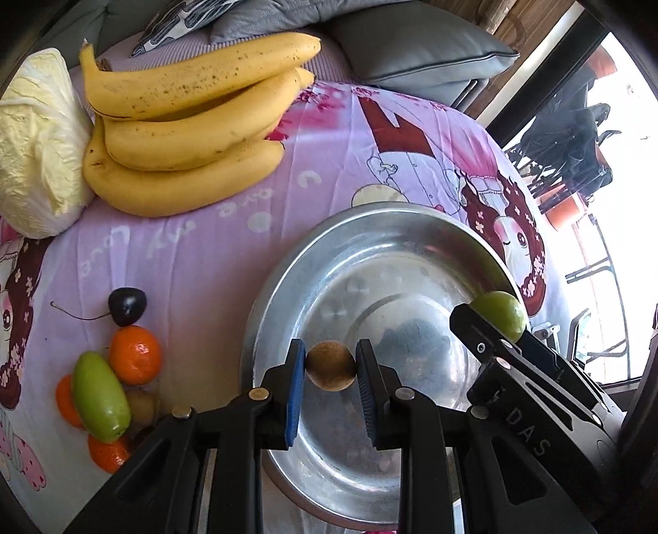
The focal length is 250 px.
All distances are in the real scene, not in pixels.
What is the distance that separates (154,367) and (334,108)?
307 millimetres

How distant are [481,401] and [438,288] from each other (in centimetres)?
13.4

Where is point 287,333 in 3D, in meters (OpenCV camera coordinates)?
(-0.025, 0.031, 0.151)

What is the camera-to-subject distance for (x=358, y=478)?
137 millimetres

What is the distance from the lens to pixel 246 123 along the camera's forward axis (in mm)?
143

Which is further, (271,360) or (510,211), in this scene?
(510,211)

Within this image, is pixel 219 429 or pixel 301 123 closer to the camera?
pixel 219 429

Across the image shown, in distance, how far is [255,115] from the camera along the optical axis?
14.5 cm

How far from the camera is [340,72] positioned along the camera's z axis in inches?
11.70

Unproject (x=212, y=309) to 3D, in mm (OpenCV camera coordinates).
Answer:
(-75, 17, 152)

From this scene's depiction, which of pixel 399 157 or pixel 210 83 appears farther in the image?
pixel 399 157

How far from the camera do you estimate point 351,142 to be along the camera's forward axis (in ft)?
0.755

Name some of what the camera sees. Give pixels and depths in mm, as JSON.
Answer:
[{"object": "small brown round fruit", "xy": [330, 366], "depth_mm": 115}, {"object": "steel bowl", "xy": [288, 288], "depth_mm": 143}]

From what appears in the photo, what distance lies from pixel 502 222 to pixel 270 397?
1.002 ft

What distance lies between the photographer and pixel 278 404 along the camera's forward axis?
7.6cm

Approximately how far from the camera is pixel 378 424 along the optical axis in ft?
0.224

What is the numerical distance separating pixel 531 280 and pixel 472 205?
0.391ft

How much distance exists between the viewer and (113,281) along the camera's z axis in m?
0.136
